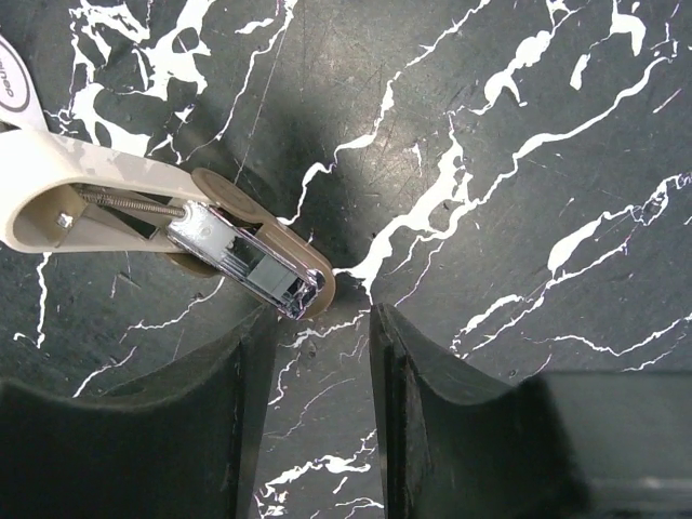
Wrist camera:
[INFO] nearer to lens (the spot at (x=324, y=415) / the spot at (x=265, y=50)): spot at (x=265, y=50)
[INFO] the spot at (x=175, y=426) depth from viewpoint (millimeters): 61
[INFO] the spot at (x=118, y=156) vs the spot at (x=610, y=238) farther: spot at (x=610, y=238)
[INFO] the spot at (x=210, y=211) depth from viewpoint (millimeters): 134
[INFO] the spot at (x=389, y=257) distance from viewpoint (millimeters): 165
[INFO] the spot at (x=265, y=50) distance from the spot at (x=389, y=257) (millimeters): 85
